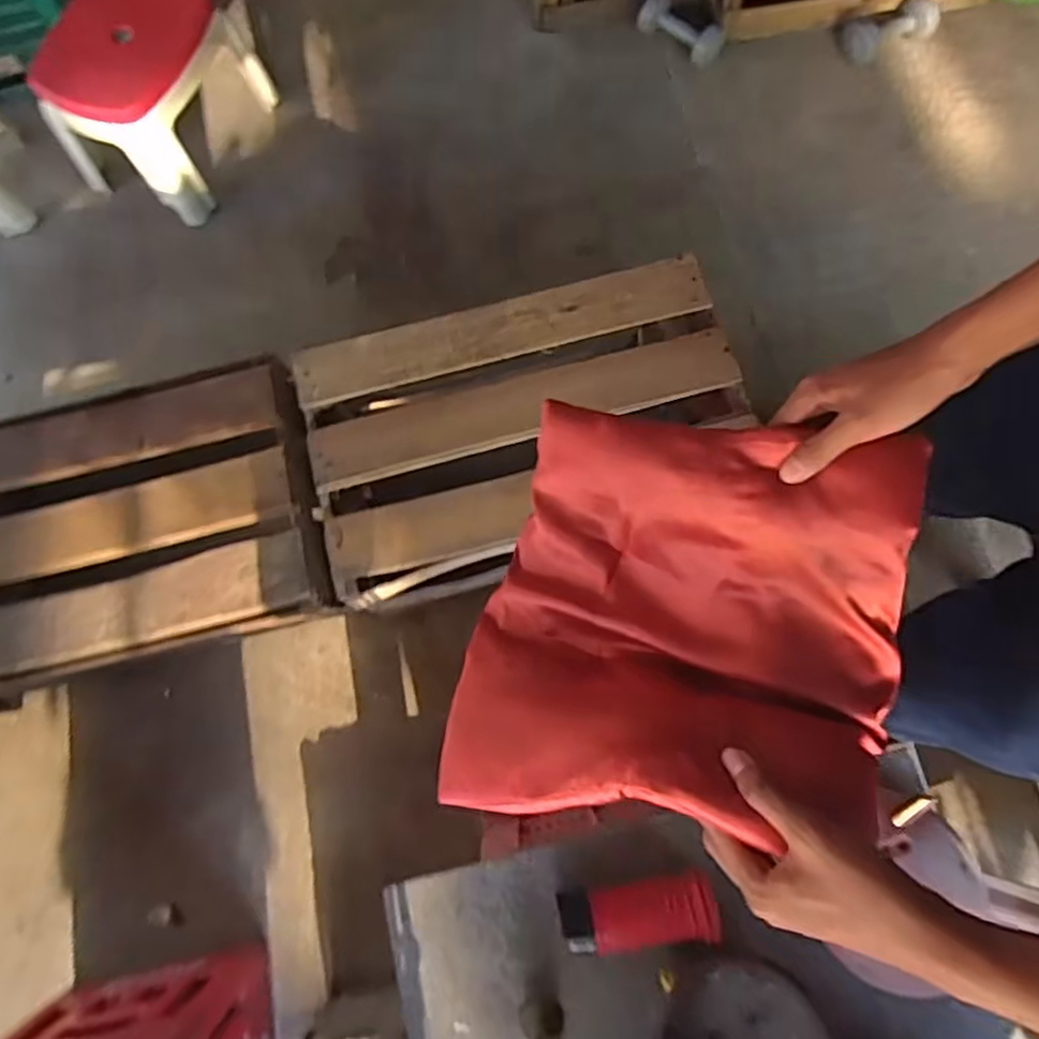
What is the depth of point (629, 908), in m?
0.72
